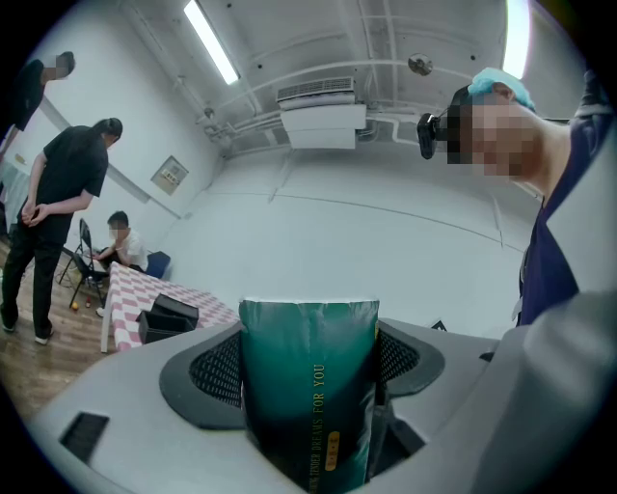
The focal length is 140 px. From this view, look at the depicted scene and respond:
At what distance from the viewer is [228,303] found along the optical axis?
128.5 cm

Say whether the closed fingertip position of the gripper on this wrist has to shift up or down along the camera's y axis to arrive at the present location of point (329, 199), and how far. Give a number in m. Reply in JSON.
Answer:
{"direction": "up", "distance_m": 0.556}

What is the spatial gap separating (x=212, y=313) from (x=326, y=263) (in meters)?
0.979

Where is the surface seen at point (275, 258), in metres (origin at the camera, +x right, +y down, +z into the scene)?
(-0.311, 0.099, 1.342)

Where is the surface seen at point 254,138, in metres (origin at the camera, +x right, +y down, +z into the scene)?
(-0.951, -1.916, 2.112)

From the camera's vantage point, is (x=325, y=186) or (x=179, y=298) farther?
(x=325, y=186)

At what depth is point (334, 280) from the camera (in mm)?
1106

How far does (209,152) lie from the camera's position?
2.292 meters

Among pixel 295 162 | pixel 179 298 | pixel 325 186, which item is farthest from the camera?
pixel 295 162

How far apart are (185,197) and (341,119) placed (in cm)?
284.0

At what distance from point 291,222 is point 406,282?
1157mm

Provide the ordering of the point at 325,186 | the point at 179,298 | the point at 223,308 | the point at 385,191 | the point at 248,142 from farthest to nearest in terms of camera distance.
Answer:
the point at 248,142, the point at 325,186, the point at 385,191, the point at 223,308, the point at 179,298

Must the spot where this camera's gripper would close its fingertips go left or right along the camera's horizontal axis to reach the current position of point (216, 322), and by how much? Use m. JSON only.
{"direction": "left", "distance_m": 0.619}

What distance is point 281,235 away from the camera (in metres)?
1.431

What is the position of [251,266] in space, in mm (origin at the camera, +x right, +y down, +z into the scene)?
(-567, 191, 1381)

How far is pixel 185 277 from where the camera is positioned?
1.628 m

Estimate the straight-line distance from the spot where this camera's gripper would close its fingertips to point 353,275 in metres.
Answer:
1.041

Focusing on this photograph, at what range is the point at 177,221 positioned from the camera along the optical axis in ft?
7.041

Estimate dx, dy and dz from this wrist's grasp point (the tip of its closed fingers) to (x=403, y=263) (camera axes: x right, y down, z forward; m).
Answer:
(0.726, 0.073, 0.893)

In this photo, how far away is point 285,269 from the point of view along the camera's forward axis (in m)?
1.260

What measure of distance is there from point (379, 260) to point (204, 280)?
6.099ft

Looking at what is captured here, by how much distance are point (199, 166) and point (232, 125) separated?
40.09 inches

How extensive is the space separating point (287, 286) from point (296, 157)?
184.1 cm

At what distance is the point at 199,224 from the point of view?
6.622 feet

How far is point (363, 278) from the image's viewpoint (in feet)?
3.438

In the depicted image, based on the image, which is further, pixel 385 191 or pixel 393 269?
pixel 385 191

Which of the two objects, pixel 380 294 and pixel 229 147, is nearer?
pixel 380 294
